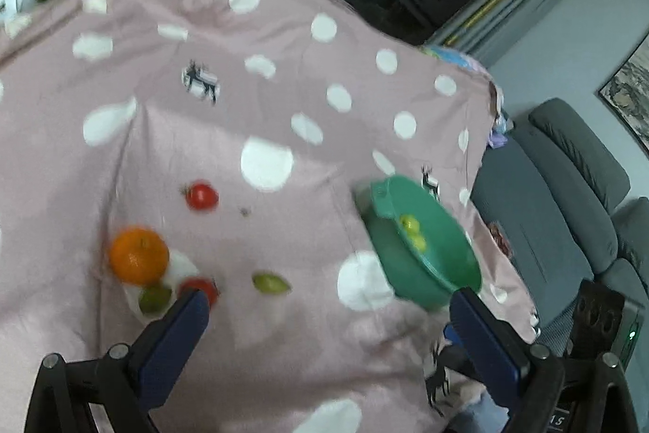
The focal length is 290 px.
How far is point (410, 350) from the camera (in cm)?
25.2
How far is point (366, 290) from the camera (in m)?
0.296
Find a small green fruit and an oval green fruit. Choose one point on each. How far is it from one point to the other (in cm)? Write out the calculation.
Small green fruit: at (153, 298), depth ≈ 16.1 cm
Oval green fruit: at (271, 282), depth ≈ 23.6 cm
Difference across the image ≈ 6.9 cm
Depth difference = 23.6 - 16.1 = 7.5 cm
Total distance = sqrt(difference across the image^2 + depth difference^2) = sqrt(6.9^2 + 7.5^2) = 10.2 cm
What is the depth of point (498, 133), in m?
0.927
